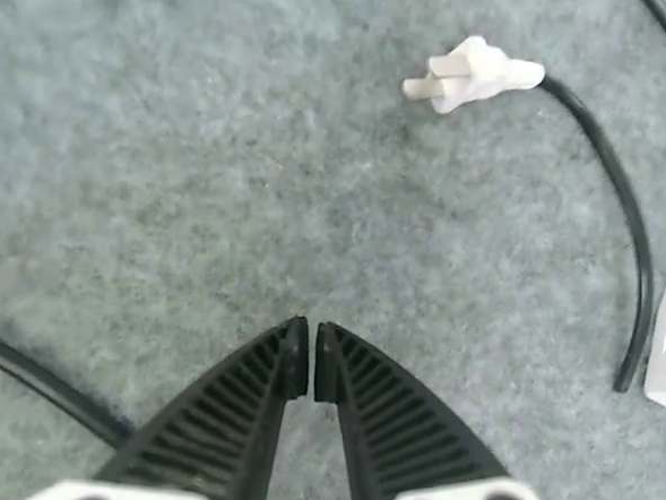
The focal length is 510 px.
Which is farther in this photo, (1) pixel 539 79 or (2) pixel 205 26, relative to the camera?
(1) pixel 539 79

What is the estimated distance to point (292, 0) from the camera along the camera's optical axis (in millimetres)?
154

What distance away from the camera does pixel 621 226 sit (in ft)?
0.607

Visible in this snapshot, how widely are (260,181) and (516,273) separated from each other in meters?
0.090

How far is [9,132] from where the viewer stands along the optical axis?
5.14 inches

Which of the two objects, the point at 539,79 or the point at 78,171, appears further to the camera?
the point at 539,79

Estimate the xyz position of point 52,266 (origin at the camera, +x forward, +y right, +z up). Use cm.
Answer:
(13.1, -7.0, -0.4)

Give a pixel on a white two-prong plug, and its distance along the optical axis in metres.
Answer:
[473, 76], 0.149 metres

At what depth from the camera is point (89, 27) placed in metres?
0.138

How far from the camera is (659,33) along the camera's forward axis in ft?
0.651

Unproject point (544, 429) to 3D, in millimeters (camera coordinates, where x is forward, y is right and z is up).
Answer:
(168, 71, -60)

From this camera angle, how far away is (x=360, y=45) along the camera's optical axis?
0.160m

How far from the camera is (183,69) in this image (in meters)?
0.144

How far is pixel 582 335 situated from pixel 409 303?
0.222 feet

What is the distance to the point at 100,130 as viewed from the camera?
0.137 metres

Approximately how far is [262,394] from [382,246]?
6.9cm

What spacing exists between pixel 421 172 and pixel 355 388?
83 millimetres
